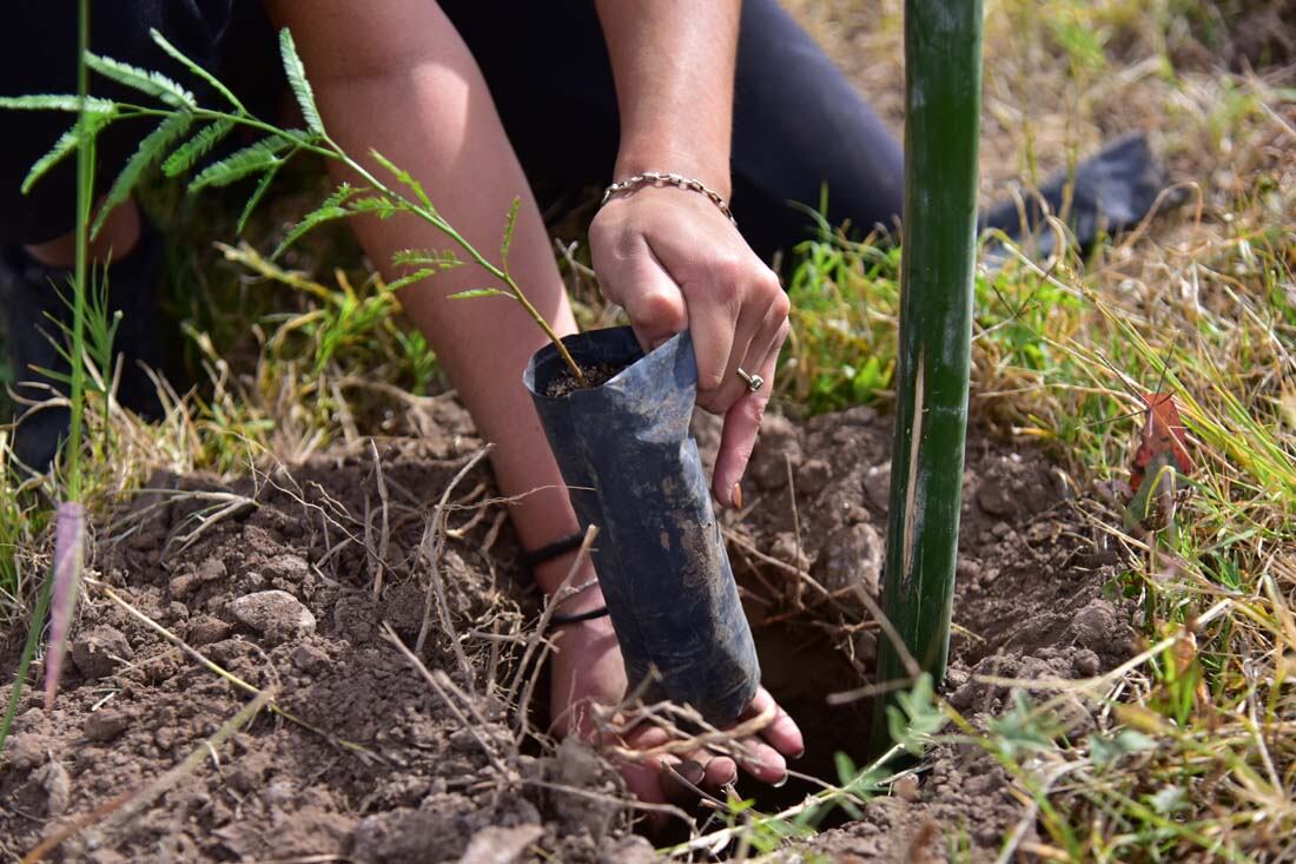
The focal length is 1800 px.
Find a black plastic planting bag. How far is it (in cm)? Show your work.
Position in the image: (649, 518)
Edge pixels: (595, 331), (715, 720)
Span in the image = sqrt((715 - 595)^2 + (720 - 331)^2) = 407 px
Real span ≈ 18.8 cm
Distance from the camera = focal length * real span / span in the image = 1800 * 18.8 / 407 = 83.1 cm
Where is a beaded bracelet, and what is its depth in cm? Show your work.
Position in the image: (668, 182)
Edge pixels: (609, 185), (727, 203)
Span in the image = sqrt((727 - 609)^2 + (203 - 185)^2) = 119 px
Real span ≈ 5.9 cm
Distance from the camera = focal length * real span / span in the image = 1800 * 5.9 / 119 = 89.2 cm
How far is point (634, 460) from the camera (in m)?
0.801
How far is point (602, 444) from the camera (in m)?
0.795
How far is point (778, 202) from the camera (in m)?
1.242
